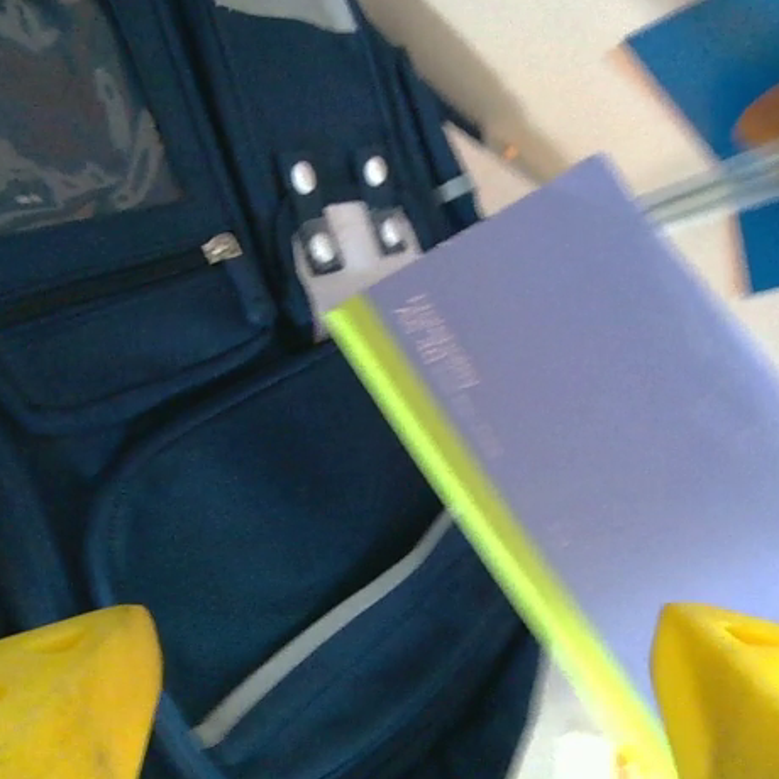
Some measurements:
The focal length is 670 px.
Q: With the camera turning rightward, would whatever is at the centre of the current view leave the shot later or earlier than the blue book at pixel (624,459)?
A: earlier
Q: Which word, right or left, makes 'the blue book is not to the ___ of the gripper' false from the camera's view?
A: right
